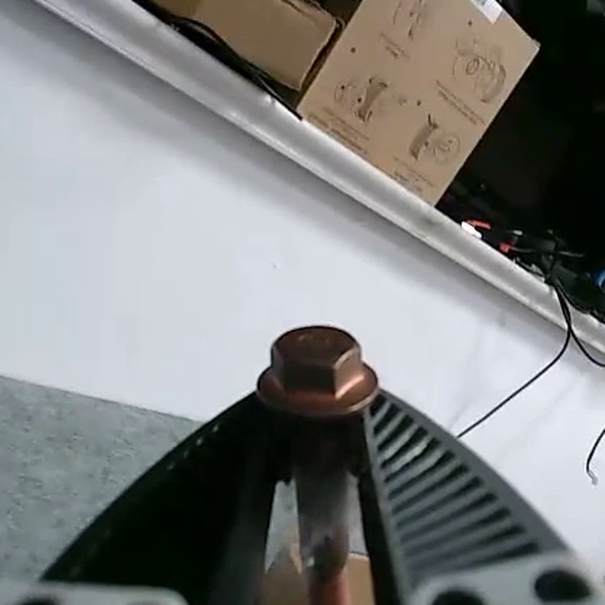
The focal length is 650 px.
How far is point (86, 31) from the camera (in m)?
0.375
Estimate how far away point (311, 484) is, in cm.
11.6
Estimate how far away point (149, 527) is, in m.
0.091
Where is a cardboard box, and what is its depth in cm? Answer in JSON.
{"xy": [429, 57], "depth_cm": 55.9}
